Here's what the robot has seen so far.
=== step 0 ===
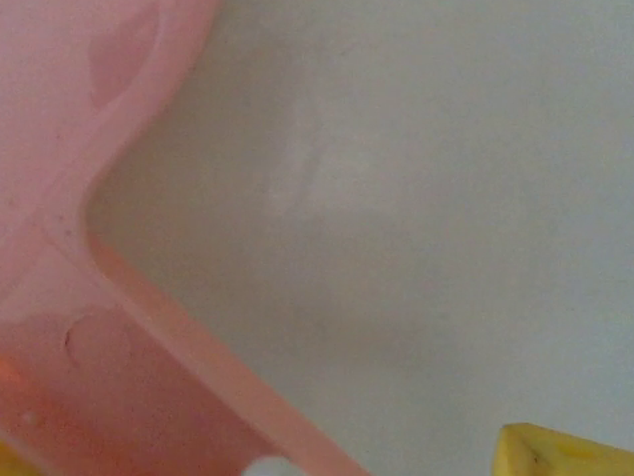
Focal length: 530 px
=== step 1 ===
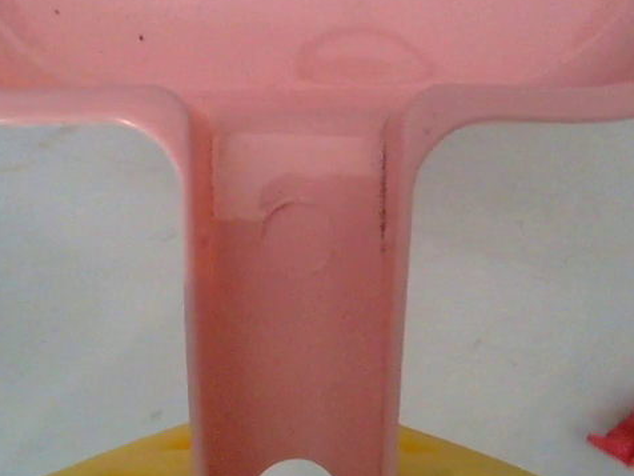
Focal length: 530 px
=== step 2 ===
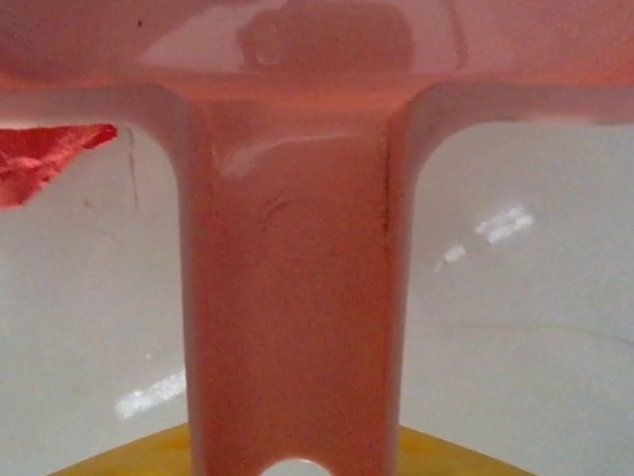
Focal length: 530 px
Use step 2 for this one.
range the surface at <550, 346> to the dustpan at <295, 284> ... 8.8 centimetres
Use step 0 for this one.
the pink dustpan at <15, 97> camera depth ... 8.9 centimetres
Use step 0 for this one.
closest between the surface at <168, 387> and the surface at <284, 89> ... the surface at <168, 387>
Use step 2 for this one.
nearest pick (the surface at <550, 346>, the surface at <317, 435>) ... the surface at <317, 435>
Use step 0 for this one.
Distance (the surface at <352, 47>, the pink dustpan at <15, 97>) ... 6.0 centimetres
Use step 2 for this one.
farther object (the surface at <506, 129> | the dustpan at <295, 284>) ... the surface at <506, 129>
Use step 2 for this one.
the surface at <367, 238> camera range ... 6.3 centimetres
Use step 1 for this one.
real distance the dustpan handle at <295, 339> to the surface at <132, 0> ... 6.5 centimetres
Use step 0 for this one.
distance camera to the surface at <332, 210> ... 10.4 centimetres
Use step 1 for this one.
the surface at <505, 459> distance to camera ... 19.6 centimetres
